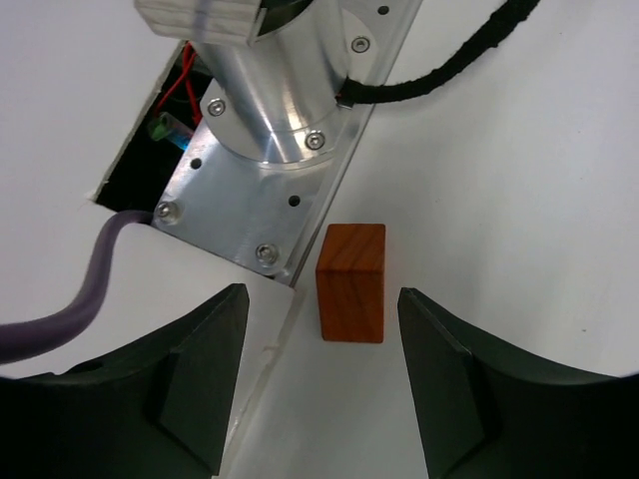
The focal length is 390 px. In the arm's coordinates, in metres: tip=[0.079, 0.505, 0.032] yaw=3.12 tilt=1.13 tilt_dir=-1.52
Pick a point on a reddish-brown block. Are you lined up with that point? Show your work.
Reddish-brown block: pixel (349, 273)
Going straight down, the gripper lands at: (329, 309)
Error right in the picture: about 0.010 m
Error up in the picture: about 0.014 m
Picture right, in the arm's axes = (cos(yaw), sin(yaw)) = (cos(3.12), sin(3.12)) = (-1.000, 0.022)
Picture up, in the arm's axes = (-sin(yaw), cos(yaw)) = (-0.022, -1.000)
Move = error right * picture right + error up * picture up = 0.010 * (-1.000, 0.022) + 0.014 * (-0.022, -1.000) = (-0.010, -0.014) m
New position = tip + move = (0.079, 0.505) + (-0.010, -0.014) = (0.069, 0.491) m
Length of the move = sqrt((-0.010)^2 + (-0.014)^2) = 0.017 m
Lined up (within 0.02 m)? 0.017 < 0.02, so yes
